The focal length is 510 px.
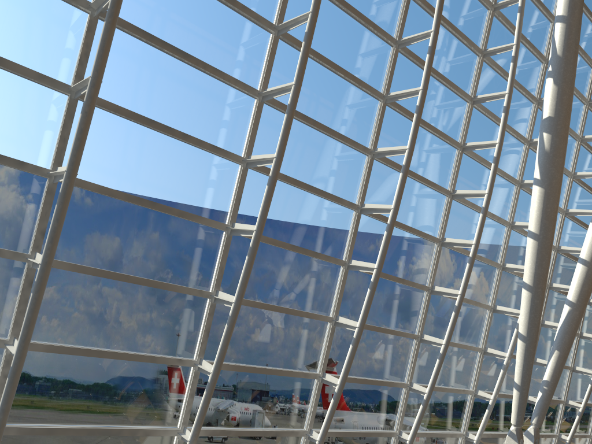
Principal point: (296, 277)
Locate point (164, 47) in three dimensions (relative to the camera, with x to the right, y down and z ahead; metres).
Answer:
(-1.87, -3.27, 7.23)

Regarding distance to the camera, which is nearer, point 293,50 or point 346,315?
point 293,50

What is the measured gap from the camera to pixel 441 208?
11.6 meters

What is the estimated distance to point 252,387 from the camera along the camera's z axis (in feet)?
29.3

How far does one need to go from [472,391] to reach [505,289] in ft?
9.44

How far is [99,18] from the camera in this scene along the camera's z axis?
6731 millimetres

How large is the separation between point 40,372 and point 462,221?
30.9 feet

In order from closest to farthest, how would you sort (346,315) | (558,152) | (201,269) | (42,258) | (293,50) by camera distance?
(42,258) → (201,269) → (293,50) → (346,315) → (558,152)

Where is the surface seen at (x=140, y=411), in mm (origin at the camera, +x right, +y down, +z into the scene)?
(-2355, 2041, 7732)

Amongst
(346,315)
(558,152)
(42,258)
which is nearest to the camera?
(42,258)

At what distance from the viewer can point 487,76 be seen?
39.5ft

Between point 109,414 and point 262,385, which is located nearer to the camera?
point 109,414

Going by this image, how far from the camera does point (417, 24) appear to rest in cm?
1040

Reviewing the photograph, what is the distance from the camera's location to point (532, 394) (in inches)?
599

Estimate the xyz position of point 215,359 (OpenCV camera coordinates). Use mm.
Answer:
(-1206, 1243, 7674)

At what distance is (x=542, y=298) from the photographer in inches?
441

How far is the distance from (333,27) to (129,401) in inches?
284

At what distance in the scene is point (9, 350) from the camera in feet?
20.3

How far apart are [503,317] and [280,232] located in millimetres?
7799

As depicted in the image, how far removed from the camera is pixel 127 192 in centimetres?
722

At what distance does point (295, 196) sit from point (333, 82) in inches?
87.8

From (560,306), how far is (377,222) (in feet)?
28.3
